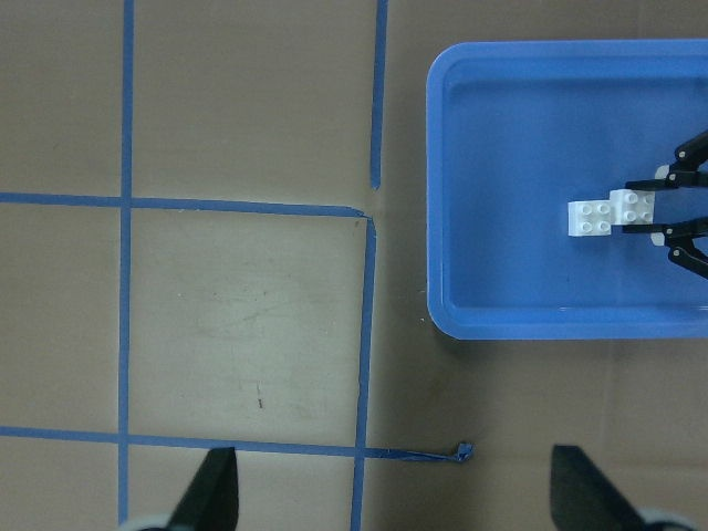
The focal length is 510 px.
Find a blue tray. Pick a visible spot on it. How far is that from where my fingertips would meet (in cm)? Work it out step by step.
Where the fingertips would meet: pixel (396, 451), depth ≈ 16.0 cm
Blue tray: pixel (539, 126), depth ≈ 48.2 cm
Ahead = object depth − fingertip depth = 48.2 − 16.0 = 32.2 cm
Right of the fingertips ≈ 15.8 cm
Down from the fingertips ≈ -18.9 cm
Total distance = √(ahead² + right² + down²) = √(32.2² + 15.8² + (-18.9)²) = 40.5 cm
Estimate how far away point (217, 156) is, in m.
0.496
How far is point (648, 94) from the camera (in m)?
0.476
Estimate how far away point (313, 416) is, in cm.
51.5
